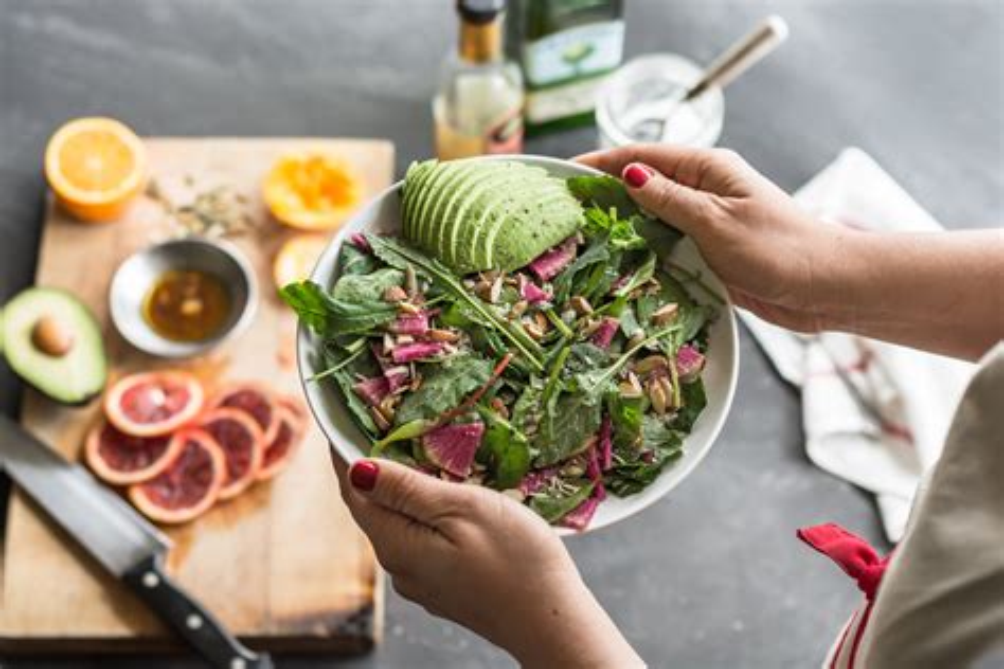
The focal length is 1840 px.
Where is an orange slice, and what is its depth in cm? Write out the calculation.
Pixel: (96, 168)
Edges: (70, 121), (119, 214)
Span in pixels = √((119 − 70)² + (214 − 121)²) = 105 px
Actual span ≈ 7.3 cm
Depth = focal length × actual span / span in pixels = 1840 × 7.3 / 105 = 127.9 cm
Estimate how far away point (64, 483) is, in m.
1.197
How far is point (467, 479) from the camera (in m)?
0.932
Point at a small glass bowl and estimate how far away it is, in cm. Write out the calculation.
Pixel: (655, 96)
Edges: (598, 102), (723, 106)
Span in pixels = √((723 − 598)² + (106 − 102)²) = 125 px
Actual span ≈ 8.7 cm
Depth = focal length × actual span / span in pixels = 1840 × 8.7 / 125 = 128.1 cm
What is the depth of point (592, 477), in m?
0.938
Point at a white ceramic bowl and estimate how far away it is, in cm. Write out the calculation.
Pixel: (611, 507)
Edges: (301, 329), (729, 396)
Span in pixels = √((729 − 301)² + (396 − 329)²) = 433 px
Actual span ≈ 22.6 cm
Depth = focal length × actual span / span in pixels = 1840 × 22.6 / 433 = 96.0 cm
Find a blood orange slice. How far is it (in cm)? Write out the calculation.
Pixel: (153, 403)
Edges: (104, 411), (204, 394)
Span in pixels = √((204 − 104)² + (411 − 394)²) = 101 px
Actual span ≈ 6.8 cm
Depth = focal length × actual span / span in pixels = 1840 × 6.8 / 101 = 123.9 cm
